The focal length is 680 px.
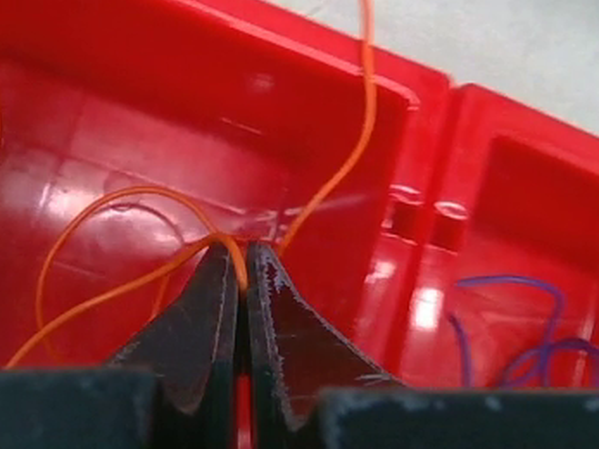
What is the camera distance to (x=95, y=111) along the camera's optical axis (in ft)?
0.658

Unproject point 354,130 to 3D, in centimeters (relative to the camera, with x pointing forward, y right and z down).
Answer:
(16.0, 1.3, -2.2)

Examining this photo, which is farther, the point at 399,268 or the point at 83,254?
the point at 83,254

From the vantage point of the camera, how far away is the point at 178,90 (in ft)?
0.593

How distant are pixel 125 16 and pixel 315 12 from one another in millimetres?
99

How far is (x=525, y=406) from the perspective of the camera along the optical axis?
0.034 metres

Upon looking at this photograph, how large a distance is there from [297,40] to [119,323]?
10.6 centimetres

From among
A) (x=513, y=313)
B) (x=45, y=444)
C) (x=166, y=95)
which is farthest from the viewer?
(x=513, y=313)

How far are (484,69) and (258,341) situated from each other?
187 millimetres

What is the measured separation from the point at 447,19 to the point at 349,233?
123mm

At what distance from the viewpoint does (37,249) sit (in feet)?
0.640

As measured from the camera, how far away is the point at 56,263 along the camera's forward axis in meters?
0.197

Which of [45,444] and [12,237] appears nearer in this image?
[45,444]

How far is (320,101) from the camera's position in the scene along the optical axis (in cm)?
16.0

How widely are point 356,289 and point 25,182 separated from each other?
4.22 inches

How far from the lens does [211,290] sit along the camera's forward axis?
11.0 centimetres

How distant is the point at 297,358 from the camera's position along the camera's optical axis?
84 millimetres

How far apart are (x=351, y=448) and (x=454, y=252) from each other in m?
0.122

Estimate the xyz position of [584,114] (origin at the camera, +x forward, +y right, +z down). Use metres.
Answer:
(0.260, 0.107, -0.042)

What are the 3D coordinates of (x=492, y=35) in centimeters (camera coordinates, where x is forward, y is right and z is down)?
(24.9, 7.1, -6.9)

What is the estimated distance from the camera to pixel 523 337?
24.3 centimetres

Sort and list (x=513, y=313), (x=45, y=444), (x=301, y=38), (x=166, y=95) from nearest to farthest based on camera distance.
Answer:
(x=45, y=444), (x=301, y=38), (x=166, y=95), (x=513, y=313)

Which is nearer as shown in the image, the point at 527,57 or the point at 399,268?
the point at 399,268
